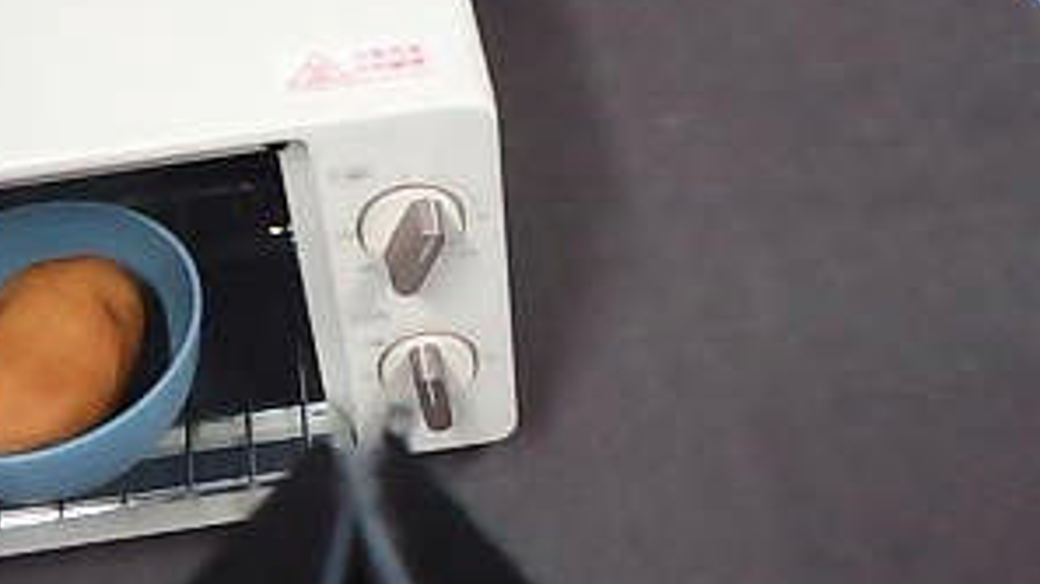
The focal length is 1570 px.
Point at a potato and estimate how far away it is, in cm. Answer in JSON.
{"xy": [50, 351], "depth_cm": 54.7}
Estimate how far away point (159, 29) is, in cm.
55.7
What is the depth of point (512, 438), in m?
0.66
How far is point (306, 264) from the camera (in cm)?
55.2
